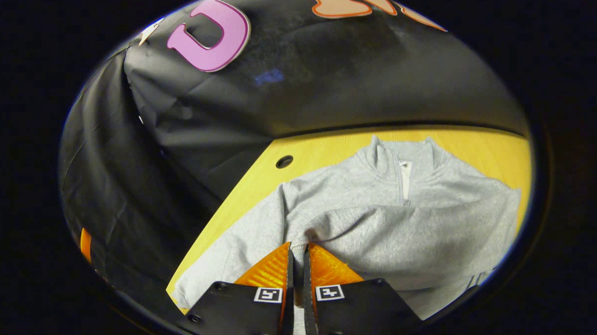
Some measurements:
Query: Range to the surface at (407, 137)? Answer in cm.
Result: About 29.9 centimeters from the camera.
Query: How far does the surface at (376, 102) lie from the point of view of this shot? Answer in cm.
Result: It's roughly 31.1 centimeters from the lens.
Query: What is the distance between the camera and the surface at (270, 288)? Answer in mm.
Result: About 64 millimeters from the camera.
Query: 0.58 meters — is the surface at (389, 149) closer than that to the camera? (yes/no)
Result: yes
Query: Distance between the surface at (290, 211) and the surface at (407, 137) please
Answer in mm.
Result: My estimate is 313 millimeters.
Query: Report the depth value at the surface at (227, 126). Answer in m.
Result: Approximately 0.483 meters.
